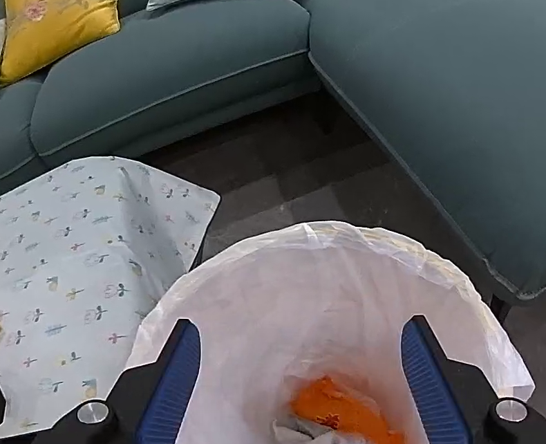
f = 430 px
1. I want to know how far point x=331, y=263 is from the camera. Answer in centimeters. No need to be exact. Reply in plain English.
Estimated at 33 centimeters.
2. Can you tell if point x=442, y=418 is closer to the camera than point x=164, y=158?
yes
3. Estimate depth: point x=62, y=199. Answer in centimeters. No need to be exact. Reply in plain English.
Its depth is about 48 centimeters.
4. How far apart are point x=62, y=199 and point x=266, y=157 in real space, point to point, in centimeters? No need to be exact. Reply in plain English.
About 73 centimeters.
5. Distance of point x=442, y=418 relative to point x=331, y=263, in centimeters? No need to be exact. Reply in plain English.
It comes to 25 centimeters.
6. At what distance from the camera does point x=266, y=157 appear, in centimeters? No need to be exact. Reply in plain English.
I'd say 115 centimeters.
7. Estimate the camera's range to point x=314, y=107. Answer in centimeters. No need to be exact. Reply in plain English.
126 centimeters or so.
